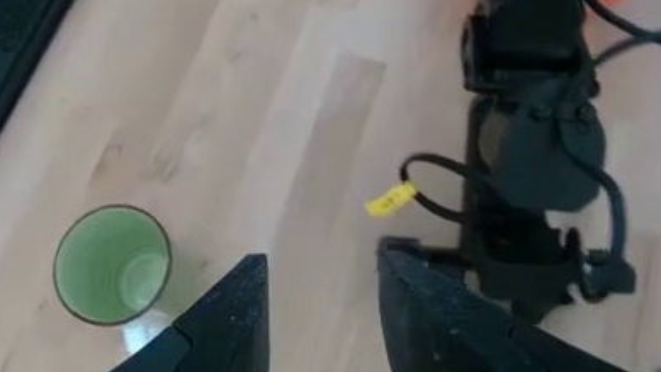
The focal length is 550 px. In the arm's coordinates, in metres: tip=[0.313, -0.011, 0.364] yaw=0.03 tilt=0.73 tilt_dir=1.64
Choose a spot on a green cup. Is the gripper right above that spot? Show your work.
Green cup: pixel (112, 262)
Where the gripper would land: (300, 362)
Offset right in the image: about -0.148 m
Offset up in the image: about 0.073 m
Image right, in the arm's axes = (cos(yaw), sin(yaw)) = (cos(0.03), sin(0.03)) = (1.000, 0.030)
Image up, in the arm's axes = (-sin(yaw), cos(yaw)) = (-0.030, 1.000)
Move = offset right * image right + offset up * image up = -0.148 * (1.000, 0.030) + 0.073 * (-0.030, 1.000) = (-0.150, 0.069) m
Target = tip + move = (0.313, -0.011) + (-0.150, 0.069) = (0.163, 0.058) m
Distance to move = sqrt((-0.150)^2 + 0.069^2) = 0.165 m
Lined up (within 0.02 m)? 0.165 >= 0.02, so no
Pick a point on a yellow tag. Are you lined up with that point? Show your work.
Yellow tag: pixel (398, 194)
Where the gripper would land: (300, 362)
Offset right in the image: about 0.088 m
Offset up in the image: about 0.138 m
Image right, in the arm's axes = (cos(yaw), sin(yaw)) = (cos(0.03), sin(0.03)) = (1.000, 0.030)
Image up, in the arm's axes = (-sin(yaw), cos(yaw)) = (-0.030, 1.000)
Move = offset right * image right + offset up * image up = 0.088 * (1.000, 0.030) + 0.138 * (-0.030, 1.000) = (0.084, 0.141) m
Target = tip + move = (0.313, -0.011) + (0.084, 0.141) = (0.397, 0.130) m
Distance to move = sqrt(0.084^2 + 0.141^2) = 0.164 m
Lined up (within 0.02 m)? 0.164 >= 0.02, so no
